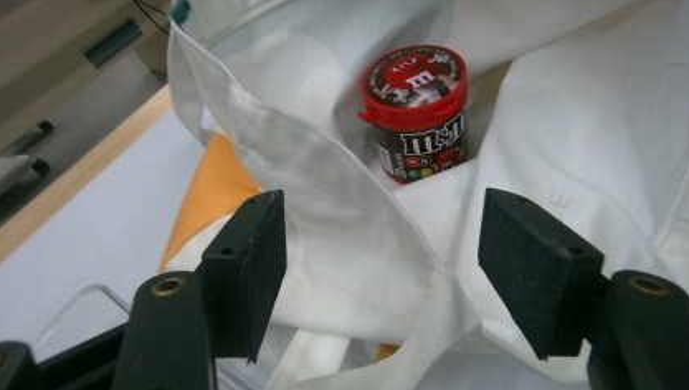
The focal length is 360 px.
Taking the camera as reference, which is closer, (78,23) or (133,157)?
(133,157)

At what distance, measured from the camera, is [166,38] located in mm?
1533

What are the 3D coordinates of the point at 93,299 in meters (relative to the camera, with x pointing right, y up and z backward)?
(-0.128, -0.053, -0.182)

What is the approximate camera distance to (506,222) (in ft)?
0.287

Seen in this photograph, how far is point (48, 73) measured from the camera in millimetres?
1137

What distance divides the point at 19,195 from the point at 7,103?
58.7 cm

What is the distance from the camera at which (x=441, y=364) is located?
186 millimetres

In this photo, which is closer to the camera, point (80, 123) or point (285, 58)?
point (285, 58)

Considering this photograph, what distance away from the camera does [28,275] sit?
30.9 centimetres

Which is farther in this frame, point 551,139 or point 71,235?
point 71,235

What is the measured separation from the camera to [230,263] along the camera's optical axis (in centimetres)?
6.9

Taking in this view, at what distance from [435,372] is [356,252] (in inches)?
3.16

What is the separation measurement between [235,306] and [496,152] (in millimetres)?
182

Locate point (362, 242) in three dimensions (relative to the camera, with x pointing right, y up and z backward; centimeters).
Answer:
(0.8, -2.2, -16.5)

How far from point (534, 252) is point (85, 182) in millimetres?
469

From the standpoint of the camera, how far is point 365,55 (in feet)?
0.789

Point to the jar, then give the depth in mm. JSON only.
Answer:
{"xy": [417, 113], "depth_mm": 202}

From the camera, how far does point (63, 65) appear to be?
1159mm
